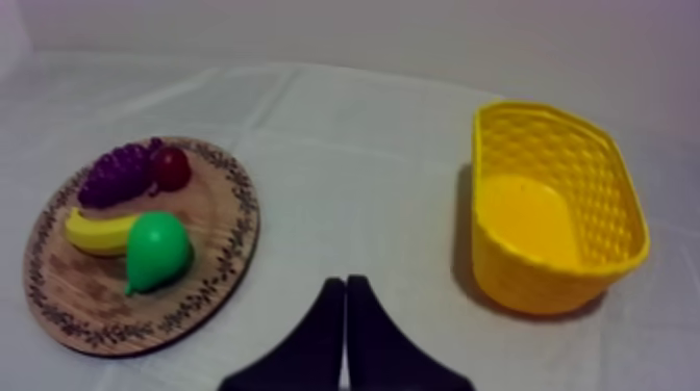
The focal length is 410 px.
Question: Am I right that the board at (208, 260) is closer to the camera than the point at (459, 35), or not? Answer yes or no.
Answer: yes

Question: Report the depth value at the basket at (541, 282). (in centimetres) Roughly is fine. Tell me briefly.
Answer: The distance between the lens and the basket at (541, 282) is 30 centimetres.

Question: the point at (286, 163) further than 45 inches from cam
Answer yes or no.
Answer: no

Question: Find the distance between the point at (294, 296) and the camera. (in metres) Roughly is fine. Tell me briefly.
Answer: The distance between the lens and the point at (294, 296) is 0.37 metres.

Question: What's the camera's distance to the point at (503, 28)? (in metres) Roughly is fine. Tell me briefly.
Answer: The point at (503, 28) sits 0.55 metres from the camera.

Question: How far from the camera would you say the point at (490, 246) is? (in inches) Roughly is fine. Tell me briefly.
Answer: The point at (490, 246) sits 12 inches from the camera.

